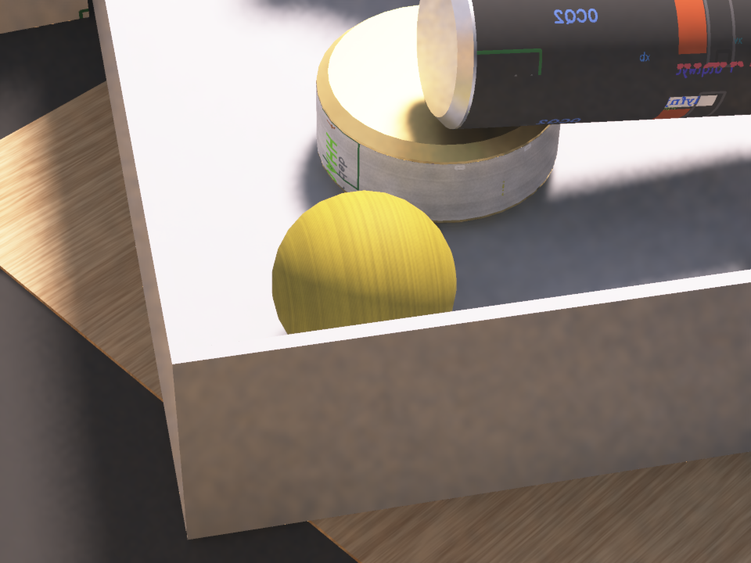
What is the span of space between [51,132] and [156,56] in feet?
0.176

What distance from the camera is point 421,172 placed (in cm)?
62.1

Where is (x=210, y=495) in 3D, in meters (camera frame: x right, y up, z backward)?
(-0.047, -0.061, -0.536)

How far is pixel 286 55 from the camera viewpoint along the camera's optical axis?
2.317 ft

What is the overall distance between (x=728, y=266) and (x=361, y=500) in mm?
160

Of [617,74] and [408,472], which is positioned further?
[617,74]

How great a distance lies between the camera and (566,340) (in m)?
0.522

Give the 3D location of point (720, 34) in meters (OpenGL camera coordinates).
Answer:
(0.110, 0.079, -0.600)

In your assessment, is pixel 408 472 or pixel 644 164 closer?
pixel 408 472

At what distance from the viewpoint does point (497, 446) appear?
0.548 meters

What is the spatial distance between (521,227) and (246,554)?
0.161 metres

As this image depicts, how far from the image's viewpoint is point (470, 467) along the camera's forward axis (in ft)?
1.811

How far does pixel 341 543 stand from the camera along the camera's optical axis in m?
0.548

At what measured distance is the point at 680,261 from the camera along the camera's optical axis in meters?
0.630

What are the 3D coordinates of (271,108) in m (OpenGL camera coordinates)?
(-0.038, 0.063, -0.684)

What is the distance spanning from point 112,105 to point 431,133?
126 mm

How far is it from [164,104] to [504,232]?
13.7 centimetres

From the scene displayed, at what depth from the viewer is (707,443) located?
1.864ft

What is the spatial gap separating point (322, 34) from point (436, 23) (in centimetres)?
12.1

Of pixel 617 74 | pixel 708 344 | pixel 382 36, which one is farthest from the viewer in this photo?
pixel 382 36

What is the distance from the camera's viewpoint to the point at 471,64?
581 mm

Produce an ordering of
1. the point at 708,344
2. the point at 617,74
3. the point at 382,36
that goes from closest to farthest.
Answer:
the point at 708,344, the point at 617,74, the point at 382,36
